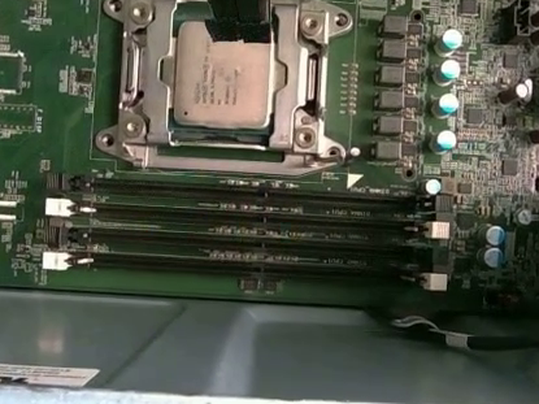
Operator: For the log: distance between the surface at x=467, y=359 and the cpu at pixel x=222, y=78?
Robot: 13.8 centimetres
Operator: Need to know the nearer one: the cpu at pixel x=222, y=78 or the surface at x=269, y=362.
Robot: the surface at x=269, y=362
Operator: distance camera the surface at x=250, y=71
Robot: 21.0 centimetres
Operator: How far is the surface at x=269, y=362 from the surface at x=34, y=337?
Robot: 6.5 centimetres
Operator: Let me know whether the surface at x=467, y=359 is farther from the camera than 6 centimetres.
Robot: yes
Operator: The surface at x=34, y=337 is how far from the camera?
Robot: 13.9 centimetres
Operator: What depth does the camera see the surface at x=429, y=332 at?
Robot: 18.5 centimetres
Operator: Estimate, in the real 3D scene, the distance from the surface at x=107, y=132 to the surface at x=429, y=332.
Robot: 15.0 centimetres
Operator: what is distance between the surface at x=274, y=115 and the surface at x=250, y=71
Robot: 2.0 centimetres
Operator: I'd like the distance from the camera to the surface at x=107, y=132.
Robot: 21.5 centimetres
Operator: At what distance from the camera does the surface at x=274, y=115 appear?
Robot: 20.9 centimetres
